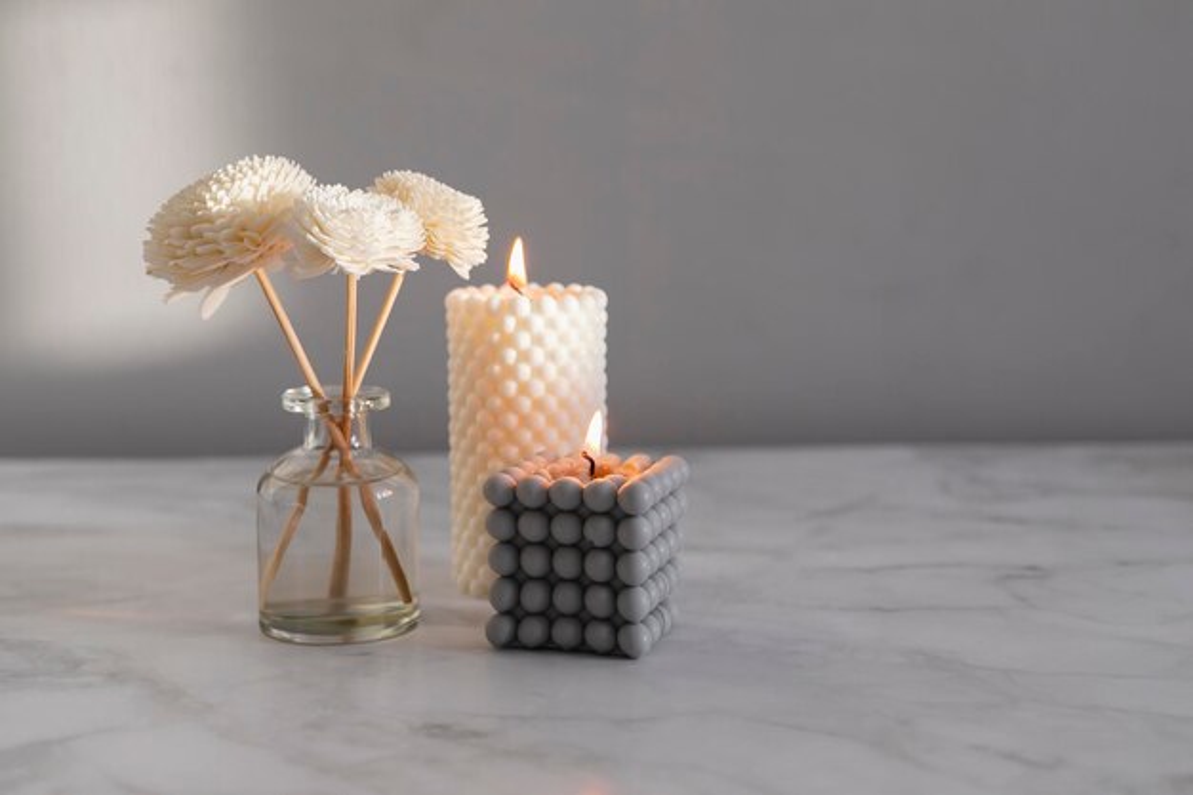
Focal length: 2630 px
Q1. In this picture, how far from the camera is the grey cube candle near (x=586, y=553), in centimeters?
A1. About 90.6 cm from the camera.

Q2. In this picture, how far from the camera is point (x=889, y=222), in centimeters?
A2. About 124.4 cm from the camera.

Q3. In this picture, how far from the camera is the white pillar candle near (x=515, y=389), in centimeters?
A3. About 96.8 cm from the camera.

Q4. In this picture, how far from the camera is the white dried flower near (x=223, y=227), in centimeters?
A4. About 89.3 cm from the camera.

Q5. In this picture, how far from the camera is the glass diffuser bottle near (x=338, y=529), in centimeters?
A5. About 93.8 cm from the camera.

Q6. In this picture, how far from the camera is point (x=342, y=231), in centimeters?
A6. About 88.0 cm from the camera.

